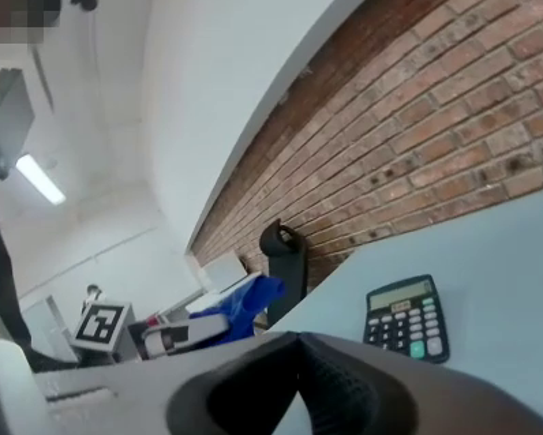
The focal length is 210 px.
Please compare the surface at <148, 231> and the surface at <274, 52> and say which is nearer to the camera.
surface at <274, 52>
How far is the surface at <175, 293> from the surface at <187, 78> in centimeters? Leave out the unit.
299
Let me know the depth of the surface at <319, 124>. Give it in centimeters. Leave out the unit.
73
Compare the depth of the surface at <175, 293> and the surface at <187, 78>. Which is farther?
surface at <175, 293>
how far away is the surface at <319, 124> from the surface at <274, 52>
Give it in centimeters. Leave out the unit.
30
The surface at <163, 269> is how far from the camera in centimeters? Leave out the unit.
314
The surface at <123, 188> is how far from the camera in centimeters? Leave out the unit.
336
